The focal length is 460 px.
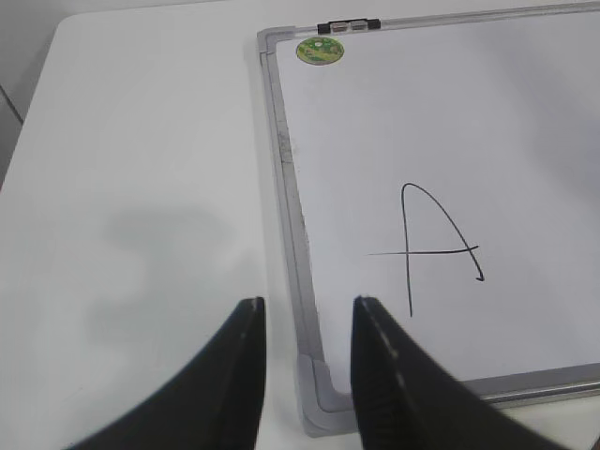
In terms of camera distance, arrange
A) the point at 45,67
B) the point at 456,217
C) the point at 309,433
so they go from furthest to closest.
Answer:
1. the point at 45,67
2. the point at 456,217
3. the point at 309,433

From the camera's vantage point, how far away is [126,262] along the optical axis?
14.19 inches

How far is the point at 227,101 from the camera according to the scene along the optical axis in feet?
1.582

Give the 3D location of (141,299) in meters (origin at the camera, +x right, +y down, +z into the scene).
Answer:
(-0.117, 0.066, 0.340)

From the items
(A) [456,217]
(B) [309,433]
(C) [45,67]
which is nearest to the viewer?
(B) [309,433]

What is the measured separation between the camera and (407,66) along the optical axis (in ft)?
1.679

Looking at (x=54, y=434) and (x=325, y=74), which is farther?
(x=325, y=74)

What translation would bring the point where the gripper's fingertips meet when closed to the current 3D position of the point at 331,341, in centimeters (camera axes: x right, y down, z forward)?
(1.9, 5.4, 19.4)

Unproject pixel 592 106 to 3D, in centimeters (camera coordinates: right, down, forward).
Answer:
(29.0, -10.3, 46.2)

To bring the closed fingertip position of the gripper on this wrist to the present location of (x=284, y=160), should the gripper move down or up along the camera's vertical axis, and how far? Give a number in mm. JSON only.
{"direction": "up", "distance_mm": 81}

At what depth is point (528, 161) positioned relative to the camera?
16.36 inches

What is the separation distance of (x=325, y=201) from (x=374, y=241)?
56 millimetres

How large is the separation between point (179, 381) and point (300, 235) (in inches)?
11.50

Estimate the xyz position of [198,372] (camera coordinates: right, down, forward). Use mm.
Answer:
(-18, 29, 81)

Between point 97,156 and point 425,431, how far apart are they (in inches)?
17.07

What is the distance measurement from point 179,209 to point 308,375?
0.588ft

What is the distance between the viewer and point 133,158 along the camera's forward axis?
432mm

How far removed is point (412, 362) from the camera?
0.086 m

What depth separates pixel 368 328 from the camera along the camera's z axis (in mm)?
98

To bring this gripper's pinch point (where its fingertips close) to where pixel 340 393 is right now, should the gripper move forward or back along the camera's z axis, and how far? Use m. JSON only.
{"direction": "forward", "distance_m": 0.173}

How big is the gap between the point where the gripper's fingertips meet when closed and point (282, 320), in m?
0.211

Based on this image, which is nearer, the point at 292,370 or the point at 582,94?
the point at 292,370

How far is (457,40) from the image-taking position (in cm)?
54.2

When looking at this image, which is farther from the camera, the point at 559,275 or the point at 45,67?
the point at 45,67

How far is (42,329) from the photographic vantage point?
0.327 meters

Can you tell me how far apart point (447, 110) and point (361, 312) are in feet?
1.313

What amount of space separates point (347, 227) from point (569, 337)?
0.171 metres
